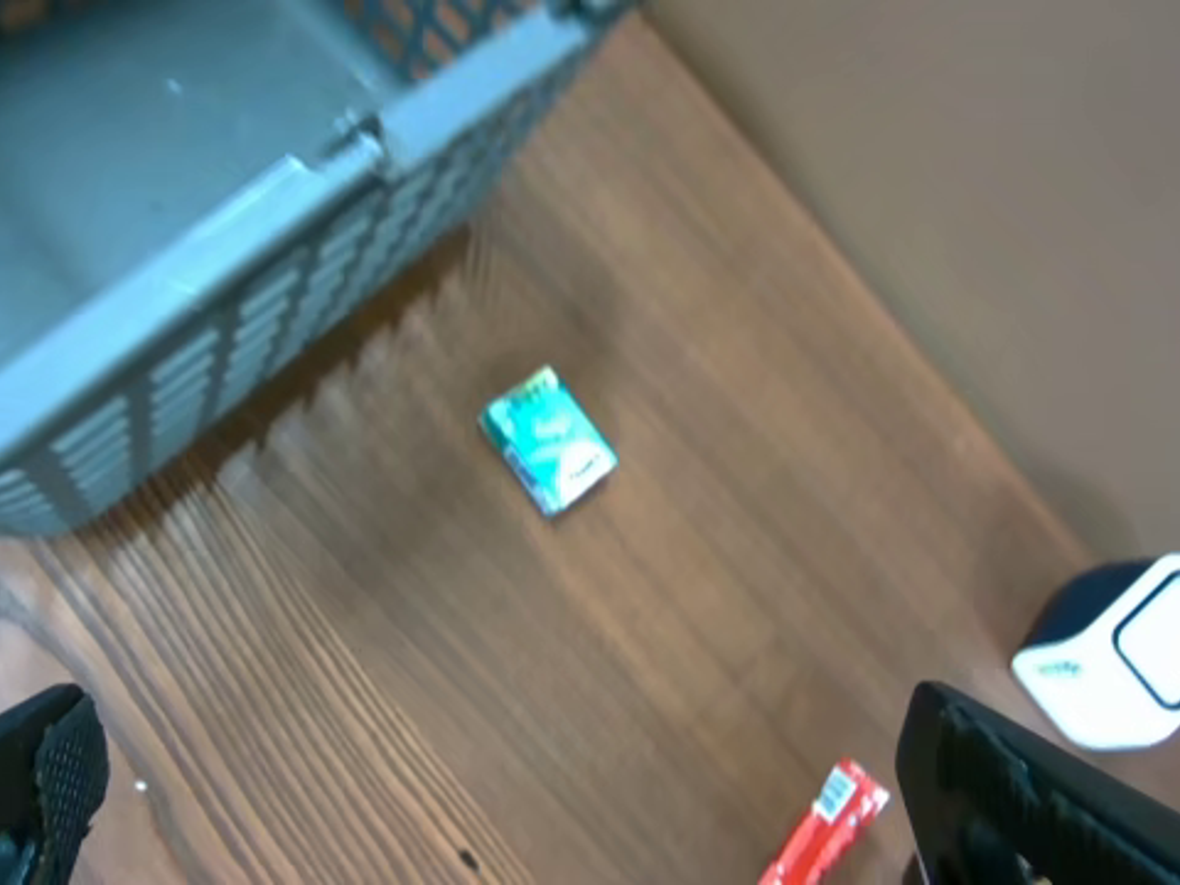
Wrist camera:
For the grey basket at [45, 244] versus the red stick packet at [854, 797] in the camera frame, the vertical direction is up.
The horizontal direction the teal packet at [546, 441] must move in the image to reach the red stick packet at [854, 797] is right.
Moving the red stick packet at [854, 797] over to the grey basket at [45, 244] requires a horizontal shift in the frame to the left.
